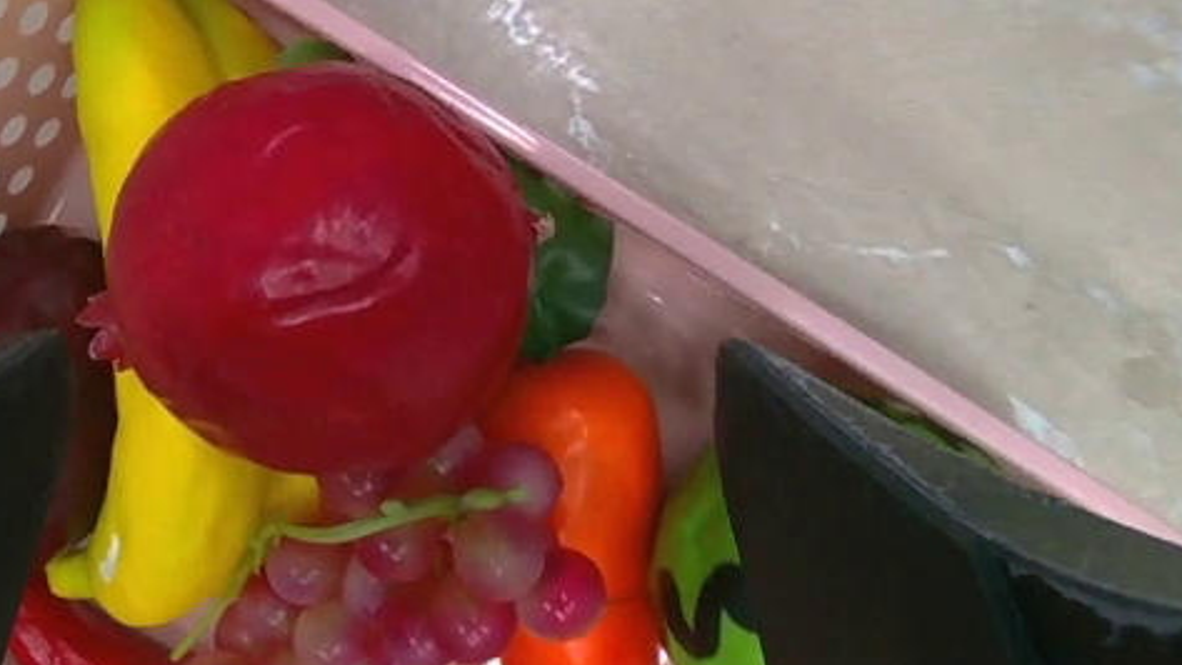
the red round fruit @ <321, 228> - width: 0.07 metres.
camera depth of the red round fruit @ <321, 228>: 0.17 metres.
